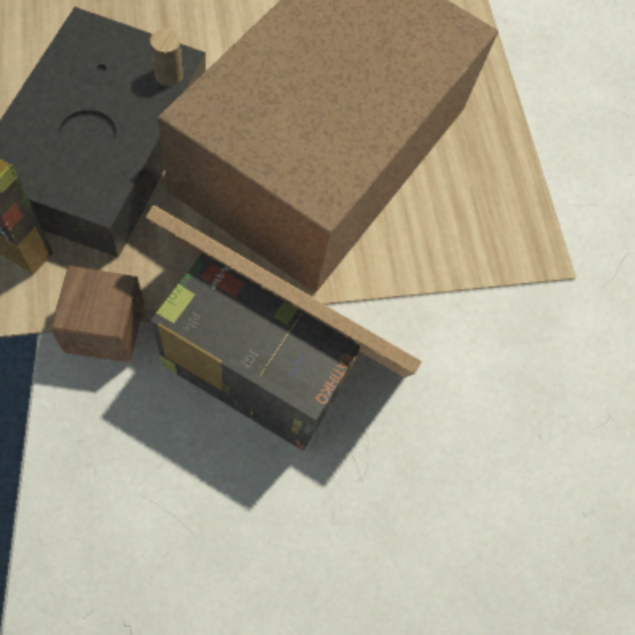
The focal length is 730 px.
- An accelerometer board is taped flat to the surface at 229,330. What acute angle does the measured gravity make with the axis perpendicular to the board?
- Roughly 0°
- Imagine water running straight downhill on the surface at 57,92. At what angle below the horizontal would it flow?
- Roughly 0°
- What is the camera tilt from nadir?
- Roughly 24°
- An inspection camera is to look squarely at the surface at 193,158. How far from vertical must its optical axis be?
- Roughly 90°
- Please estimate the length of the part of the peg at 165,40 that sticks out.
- Roughly 31 mm
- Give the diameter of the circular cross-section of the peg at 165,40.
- Roughly 18 mm
